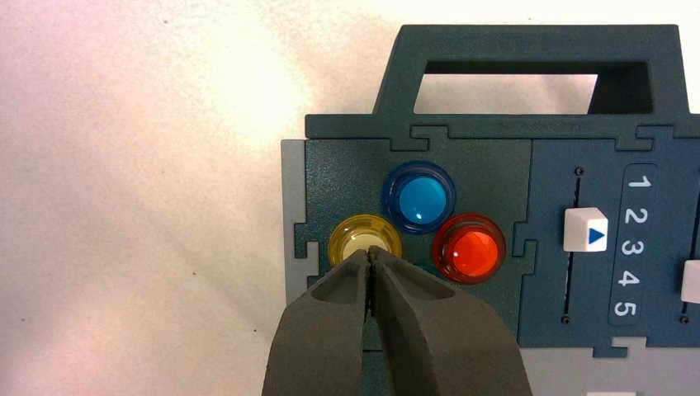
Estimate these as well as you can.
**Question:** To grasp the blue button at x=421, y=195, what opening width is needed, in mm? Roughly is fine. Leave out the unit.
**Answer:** 20

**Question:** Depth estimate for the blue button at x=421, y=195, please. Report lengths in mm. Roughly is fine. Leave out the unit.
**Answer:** 150

